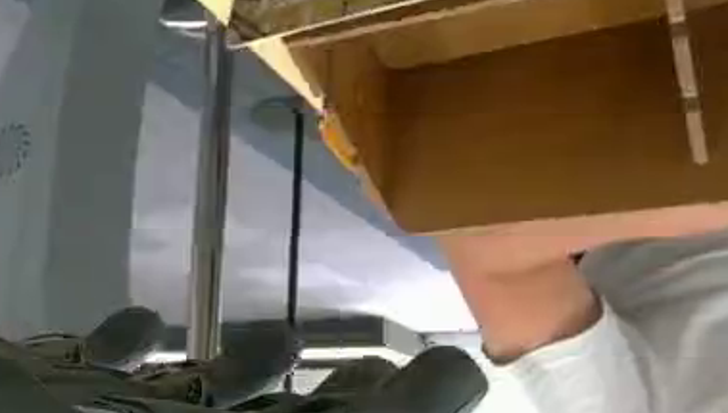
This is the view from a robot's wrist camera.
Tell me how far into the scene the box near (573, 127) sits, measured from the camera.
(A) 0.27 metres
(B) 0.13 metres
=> A
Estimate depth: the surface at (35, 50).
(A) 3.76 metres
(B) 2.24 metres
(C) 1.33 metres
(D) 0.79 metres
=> C
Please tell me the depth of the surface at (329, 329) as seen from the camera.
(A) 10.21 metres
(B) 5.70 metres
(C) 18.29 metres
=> B
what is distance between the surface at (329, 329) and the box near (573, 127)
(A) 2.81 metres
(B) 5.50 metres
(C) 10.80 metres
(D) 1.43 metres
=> B
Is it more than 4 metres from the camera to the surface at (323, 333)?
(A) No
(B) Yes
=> B
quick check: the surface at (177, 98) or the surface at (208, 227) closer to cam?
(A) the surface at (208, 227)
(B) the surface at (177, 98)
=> A
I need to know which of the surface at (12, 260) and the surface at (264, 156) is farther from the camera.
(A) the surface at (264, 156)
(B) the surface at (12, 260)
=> A
